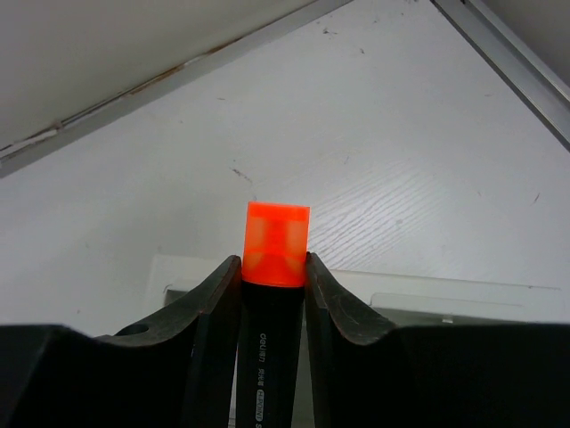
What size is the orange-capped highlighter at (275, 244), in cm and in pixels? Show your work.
Actual size ≈ 3.0 cm
Edges: (272, 285), (279, 204)
Apparent size = √((279 − 272)² + (285 − 204)²) = 81 px
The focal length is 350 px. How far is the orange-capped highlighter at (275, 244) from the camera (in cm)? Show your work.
Distance from the camera = focal length × actual size / apparent size = 350 × 3.0 / 81 = 13.0 cm
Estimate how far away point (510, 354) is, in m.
0.032
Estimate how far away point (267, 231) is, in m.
0.132
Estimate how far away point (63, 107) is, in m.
0.362
